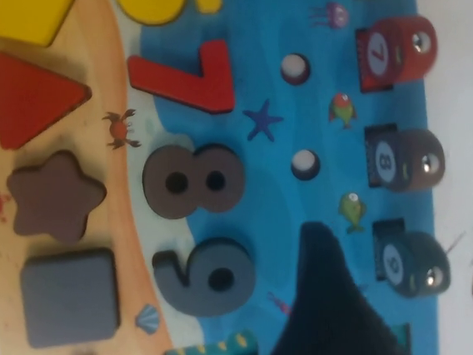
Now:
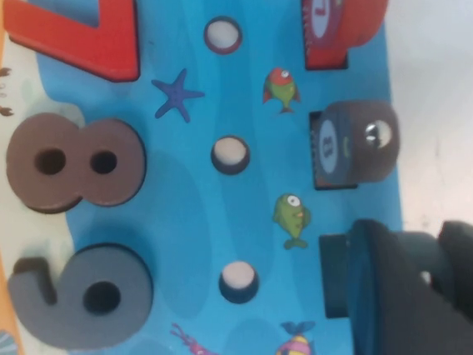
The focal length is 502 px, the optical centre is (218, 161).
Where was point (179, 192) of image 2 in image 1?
[268, 196]
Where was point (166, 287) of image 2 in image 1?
[263, 267]
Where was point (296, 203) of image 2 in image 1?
[355, 199]
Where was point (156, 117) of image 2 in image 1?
[248, 139]
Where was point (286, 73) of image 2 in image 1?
[346, 97]
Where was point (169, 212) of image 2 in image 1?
[261, 212]
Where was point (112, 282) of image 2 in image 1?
[228, 268]
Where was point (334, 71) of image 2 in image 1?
[383, 93]
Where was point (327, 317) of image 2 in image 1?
[377, 280]
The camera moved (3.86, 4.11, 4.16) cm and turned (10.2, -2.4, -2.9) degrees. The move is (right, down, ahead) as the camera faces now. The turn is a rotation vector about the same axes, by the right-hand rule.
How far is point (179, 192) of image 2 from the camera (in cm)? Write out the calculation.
Same point in image 1: (268, 196)
Lens distortion: small
Without the rotation = (268, 196) rotated by (-10.2, 2.4, 2.9) degrees = (287, 291)
Parallax in x = 287 - 179 = 108 px
Pixels from centre = 287 - 218 = 69 px
Depth = (focal length · move right - pixels from centre · move ahead) / parallax = (502 · 3.86 - 69 · 4.16) / 108 = (1937.72 - 287.04) / 108 = 1650.68 / 108 = 15.3 cm
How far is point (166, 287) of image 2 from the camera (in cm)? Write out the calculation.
Same point in image 1: (263, 267)
Lens distortion: small
Without the rotation = (263, 267) rotated by (-10.2, 2.4, 2.9) degrees = (279, 369)
Parallax in x = 279 - 166 = 113 px
Pixels from centre = 279 - 218 = 61 px
Depth = (focal length · move right - pixels from centre · move ahead) / parallax = (502 · 3.86 - 61 · 4.16) / 113 = (1937.72 - 253.76) / 113 = 1683.96 / 113 = 14.9 cm
